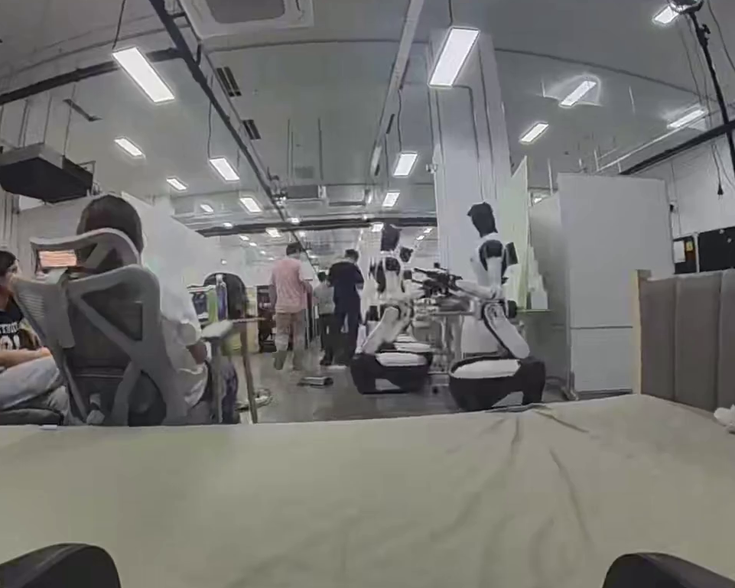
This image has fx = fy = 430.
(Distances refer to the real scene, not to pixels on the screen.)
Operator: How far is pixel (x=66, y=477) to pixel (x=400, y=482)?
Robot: Close to 61 cm.
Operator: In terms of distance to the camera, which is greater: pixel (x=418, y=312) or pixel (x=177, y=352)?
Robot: Pixel (x=418, y=312) is more distant.
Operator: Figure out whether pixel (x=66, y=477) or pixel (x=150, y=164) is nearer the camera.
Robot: Pixel (x=66, y=477) is the nearer one.
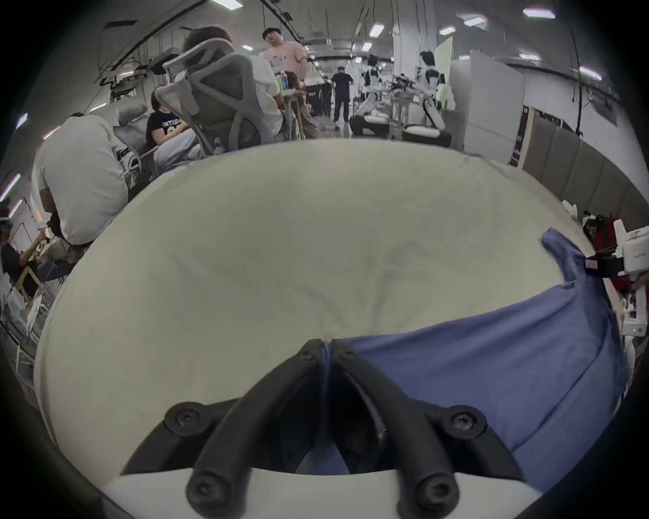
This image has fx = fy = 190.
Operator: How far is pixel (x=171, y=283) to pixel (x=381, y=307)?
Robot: Close to 26 cm.
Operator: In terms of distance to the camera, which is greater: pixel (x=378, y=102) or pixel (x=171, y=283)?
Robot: Pixel (x=378, y=102) is more distant.
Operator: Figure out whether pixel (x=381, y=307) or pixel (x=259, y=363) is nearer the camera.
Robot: Pixel (x=259, y=363) is the nearer one.
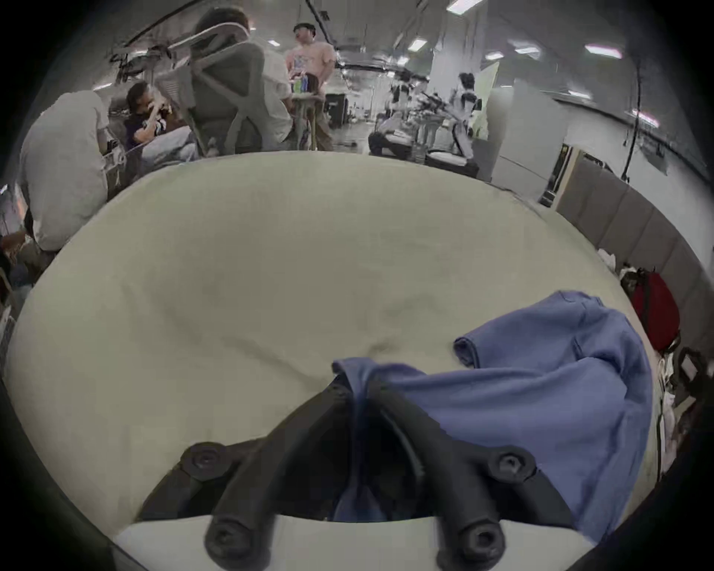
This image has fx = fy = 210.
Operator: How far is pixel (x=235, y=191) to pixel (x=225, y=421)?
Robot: Close to 39 cm.
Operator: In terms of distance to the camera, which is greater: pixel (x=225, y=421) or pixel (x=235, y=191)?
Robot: Pixel (x=235, y=191) is more distant.
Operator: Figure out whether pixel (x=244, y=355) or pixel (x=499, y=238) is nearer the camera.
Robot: Pixel (x=244, y=355) is the nearer one.
